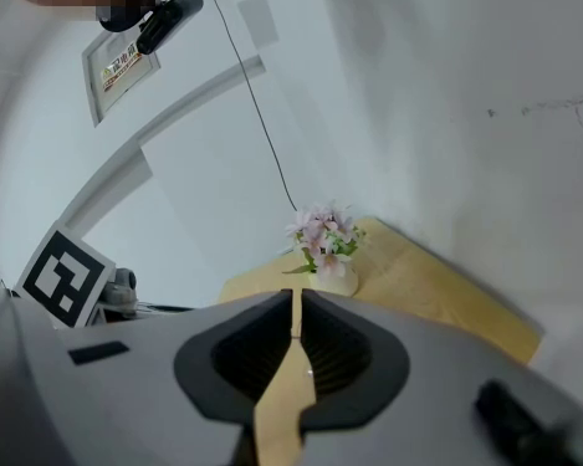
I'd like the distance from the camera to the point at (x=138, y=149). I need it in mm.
The depth is 756 mm.

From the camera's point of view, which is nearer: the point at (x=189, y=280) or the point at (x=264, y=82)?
The point at (x=264, y=82), I think.

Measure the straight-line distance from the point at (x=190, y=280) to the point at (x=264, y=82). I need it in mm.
The distance is about 1100 mm.

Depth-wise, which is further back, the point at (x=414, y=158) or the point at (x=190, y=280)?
the point at (x=190, y=280)

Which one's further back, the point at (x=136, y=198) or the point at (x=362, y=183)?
I think the point at (x=136, y=198).

